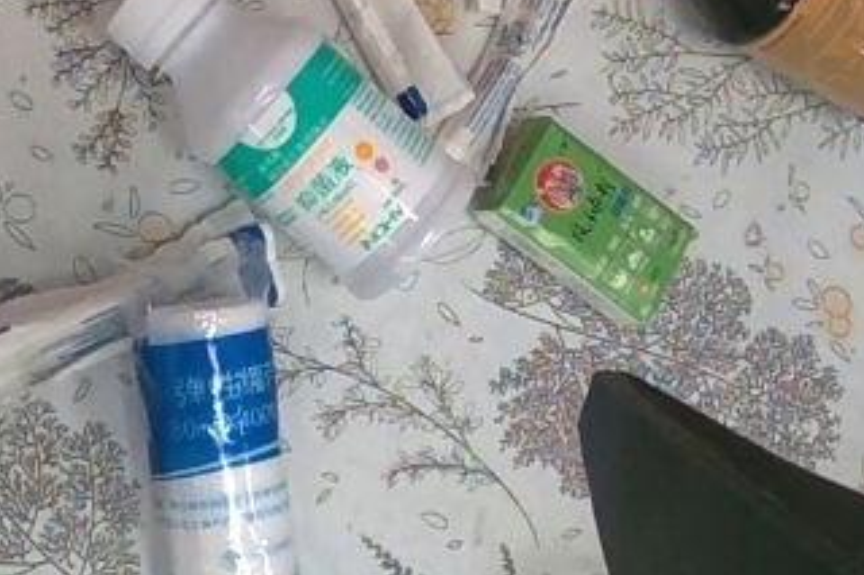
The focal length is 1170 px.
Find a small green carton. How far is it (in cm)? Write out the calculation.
Location: (560, 203)
Opposite edges: (498, 157), (668, 281)
Size in pixels = sqrt((668 - 498)^2 + (281 - 157)^2) = 210 px
Physical size ≈ 6.1 cm
Depth = focal length * physical size / size in pixels = 1170 * 6.1 / 210 = 34.0 cm
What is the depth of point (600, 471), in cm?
14.3
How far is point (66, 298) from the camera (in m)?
0.301
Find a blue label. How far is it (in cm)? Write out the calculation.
Location: (209, 379)
Opposite edges: (203, 342), (219, 468)
Size in pixels = sqrt((219 - 203)^2 + (468 - 342)^2) = 127 px
Physical size ≈ 3.1 cm
Depth = focal length * physical size / size in pixels = 1170 * 3.1 / 127 = 28.6 cm
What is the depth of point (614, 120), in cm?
35.9
